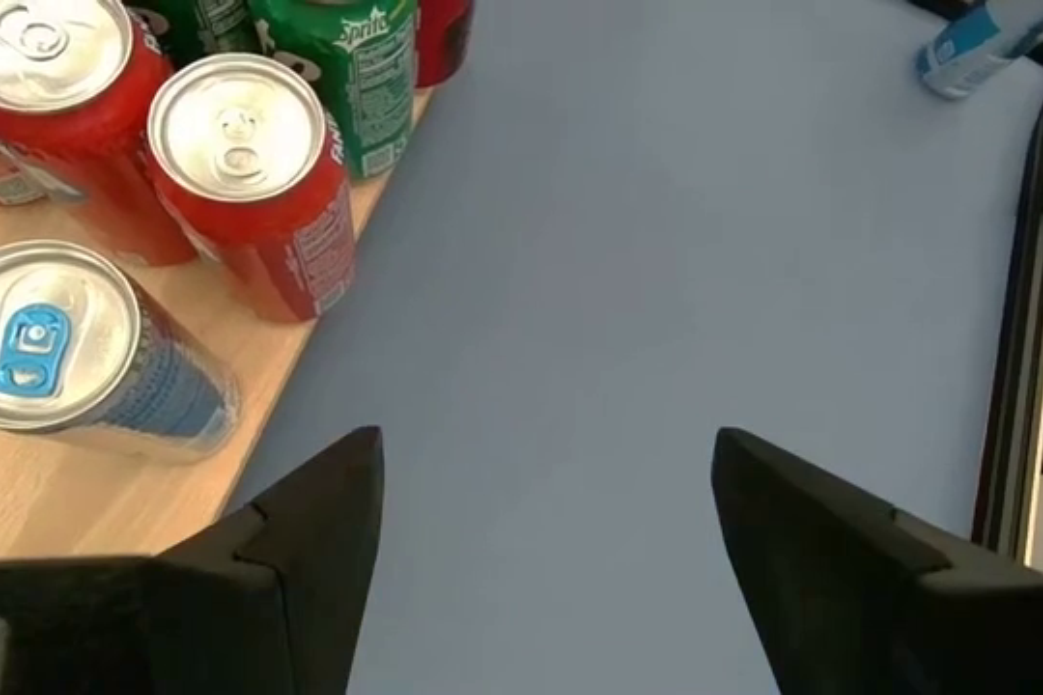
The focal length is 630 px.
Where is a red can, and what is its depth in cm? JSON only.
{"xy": [58, 68], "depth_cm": 19.5}
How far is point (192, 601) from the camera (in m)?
0.049
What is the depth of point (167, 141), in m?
0.195
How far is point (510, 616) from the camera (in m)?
0.338
